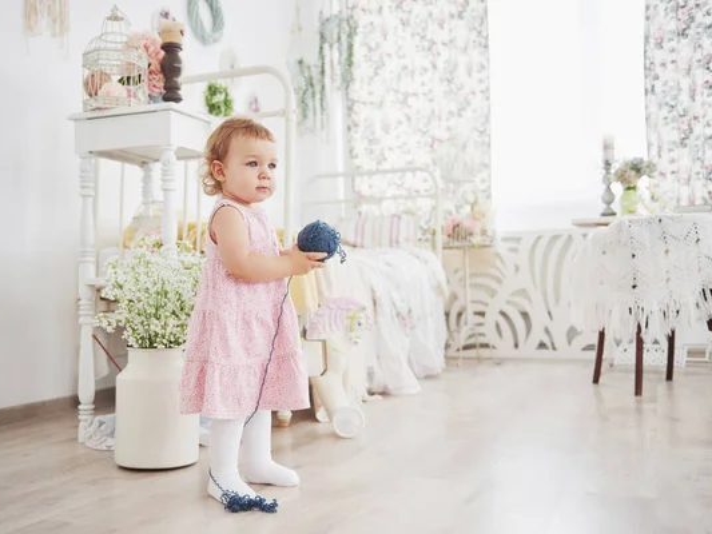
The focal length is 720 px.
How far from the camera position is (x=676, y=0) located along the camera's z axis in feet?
12.3

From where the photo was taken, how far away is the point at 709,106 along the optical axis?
3705 millimetres

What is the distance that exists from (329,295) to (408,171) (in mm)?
1850

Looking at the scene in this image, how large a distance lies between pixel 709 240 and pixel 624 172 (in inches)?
35.8

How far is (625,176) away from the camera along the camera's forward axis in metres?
3.50

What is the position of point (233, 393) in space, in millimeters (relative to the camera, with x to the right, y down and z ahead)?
(-241, 247, 1414)

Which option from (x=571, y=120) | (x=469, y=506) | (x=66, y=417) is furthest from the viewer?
(x=571, y=120)

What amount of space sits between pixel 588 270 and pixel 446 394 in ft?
2.40

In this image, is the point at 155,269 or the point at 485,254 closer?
the point at 155,269

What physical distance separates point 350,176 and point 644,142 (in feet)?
5.61

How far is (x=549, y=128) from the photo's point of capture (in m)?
4.17

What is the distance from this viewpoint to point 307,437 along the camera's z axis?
6.83ft

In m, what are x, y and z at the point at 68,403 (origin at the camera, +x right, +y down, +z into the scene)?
(-1.03, 0.49, 2.57)

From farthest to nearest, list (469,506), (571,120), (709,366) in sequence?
1. (571,120)
2. (709,366)
3. (469,506)

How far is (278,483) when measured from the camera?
1.54 m

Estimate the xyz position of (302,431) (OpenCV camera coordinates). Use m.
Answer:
(-0.16, 0.49, 2.16)

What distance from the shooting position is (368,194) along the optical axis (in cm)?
441

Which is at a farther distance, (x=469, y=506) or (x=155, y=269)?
(x=155, y=269)

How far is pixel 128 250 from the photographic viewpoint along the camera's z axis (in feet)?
8.08

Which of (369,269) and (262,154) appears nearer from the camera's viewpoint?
(262,154)

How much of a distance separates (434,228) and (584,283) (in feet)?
4.49

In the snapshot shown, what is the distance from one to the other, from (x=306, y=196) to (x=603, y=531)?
3.46 m

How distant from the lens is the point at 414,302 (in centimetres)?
318
